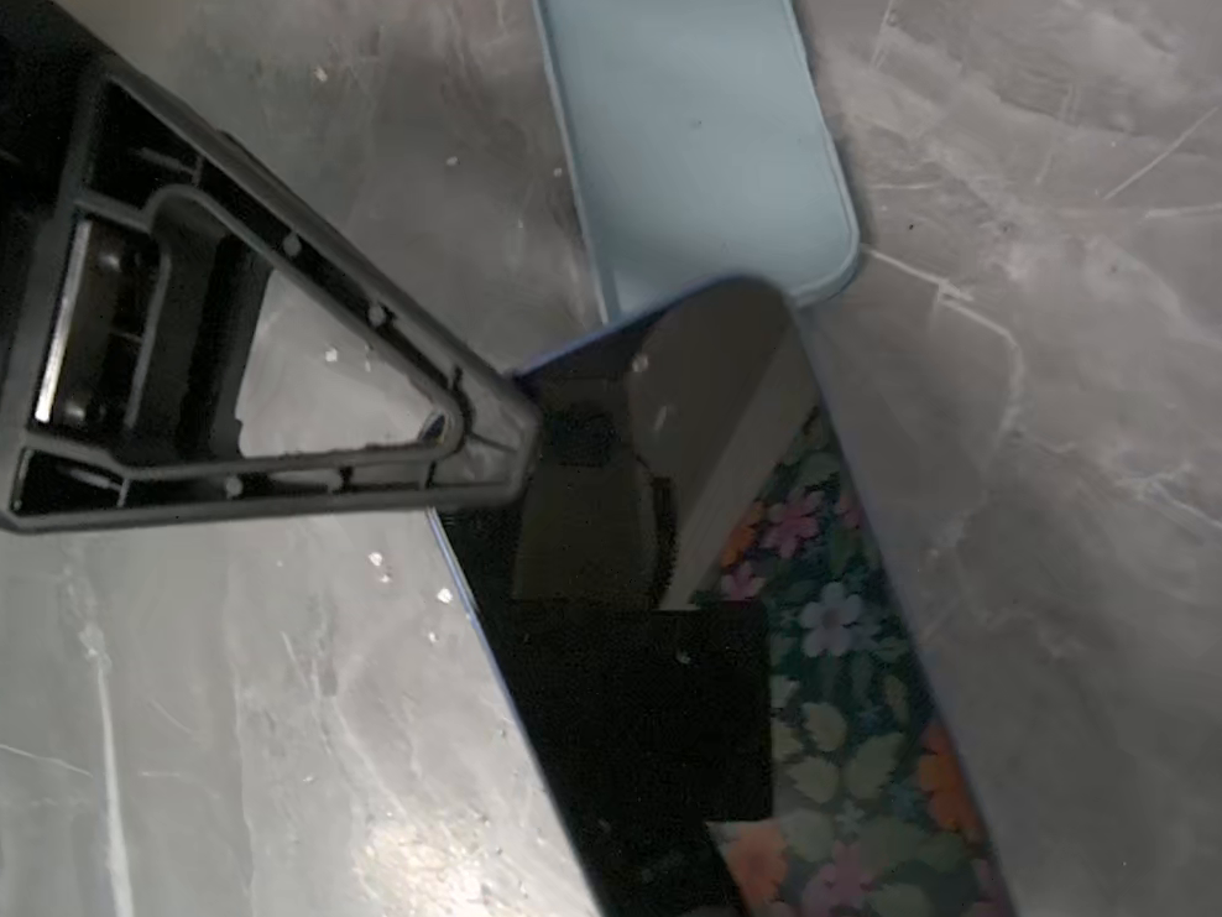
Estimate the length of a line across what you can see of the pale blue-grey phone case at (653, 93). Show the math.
Physical span ≈ 7.7 cm
Edge pixels: (559, 116), (805, 57)
Span in the image = sqrt((805 - 559)^2 + (116 - 57)^2) = 253 px
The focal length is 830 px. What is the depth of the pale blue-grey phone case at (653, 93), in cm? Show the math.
Distance = focal length * physical span / span in the image = 830 * 7.7 / 253 = 25.3 cm
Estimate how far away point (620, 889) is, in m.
0.150
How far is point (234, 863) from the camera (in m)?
0.261
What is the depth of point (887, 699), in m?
0.155
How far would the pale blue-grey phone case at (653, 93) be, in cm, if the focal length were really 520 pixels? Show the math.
Distance = focal length * physical span / span in the image = 520 * 7.7 / 253 = 15.8 cm
